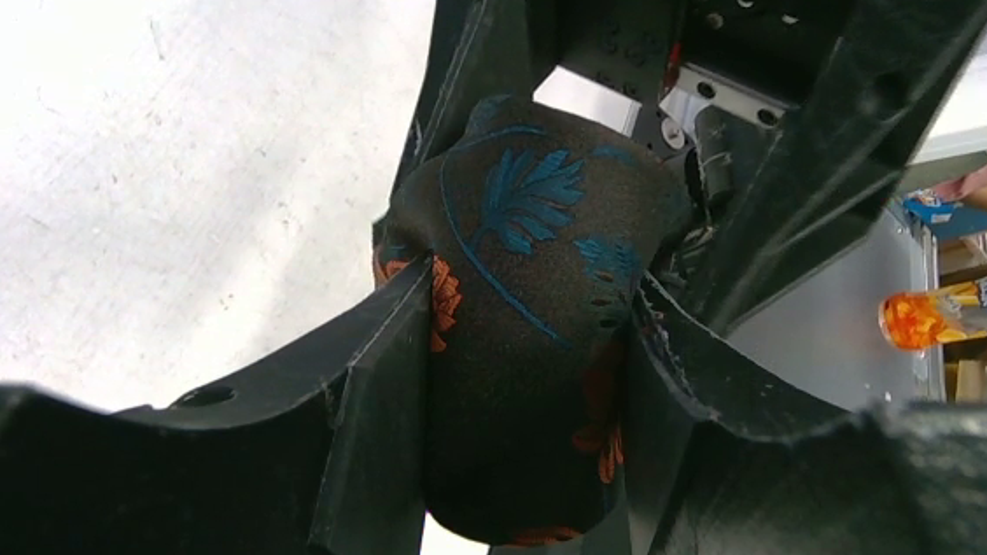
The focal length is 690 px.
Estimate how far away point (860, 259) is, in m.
0.812
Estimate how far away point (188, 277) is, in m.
0.329
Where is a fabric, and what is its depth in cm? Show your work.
Position in the image: (545, 214)
Edge pixels: (453, 530), (563, 113)
Size in pixels = √((563 − 453)² + (530 − 113)²) = 431 px
Physical size ≈ 7.6 cm
Distance from the camera = focal length × physical size ÷ size in pixels = 690 × 7.6 ÷ 431 = 12.2 cm
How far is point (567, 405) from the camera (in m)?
0.113
